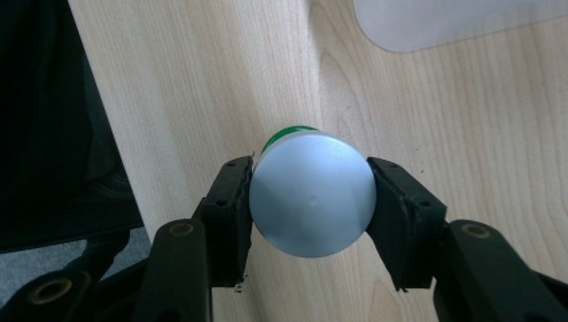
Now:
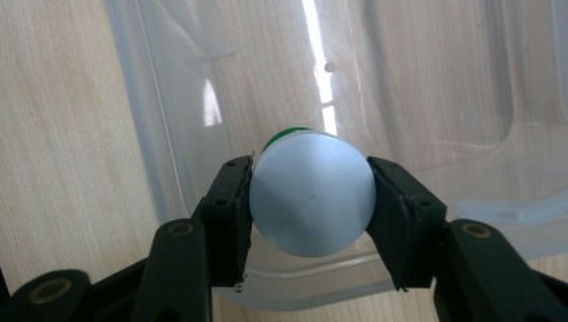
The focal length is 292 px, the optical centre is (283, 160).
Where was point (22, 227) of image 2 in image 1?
[135, 88]
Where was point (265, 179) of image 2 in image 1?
moved
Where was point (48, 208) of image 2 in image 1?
[162, 66]
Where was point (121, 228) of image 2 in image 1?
[237, 86]
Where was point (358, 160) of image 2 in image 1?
moved
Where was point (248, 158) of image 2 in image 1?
on the gripper
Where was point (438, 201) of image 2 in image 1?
on the gripper
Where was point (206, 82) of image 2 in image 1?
out of view
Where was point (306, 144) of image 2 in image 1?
moved
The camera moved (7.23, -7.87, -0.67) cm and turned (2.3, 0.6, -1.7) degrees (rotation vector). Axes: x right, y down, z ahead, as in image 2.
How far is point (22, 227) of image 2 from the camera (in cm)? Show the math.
Match in image 1: (135, 88)
Lens distortion: small
Corrected for the turn = (135, 88) rotated by (-2.3, -0.6, 1.7) degrees = (135, 96)
Shift in y = 96 − 227 = -131 px
Pixels from centre = 96 − 160 = -64 px
Depth = (focal length × move down − pixels from centre × move ahead) ÷ shift = (292 × (-7.87) − (-64) × (-0.67)) ÷ (-131) = (-2298.04 − 42.88) ÷ (-131) = -2340.92 ÷ (-131) = 17.9 cm
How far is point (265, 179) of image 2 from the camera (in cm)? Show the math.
Match in image 1: it moved, so can't triangulate
Depth by eye ≈ 8.8 cm
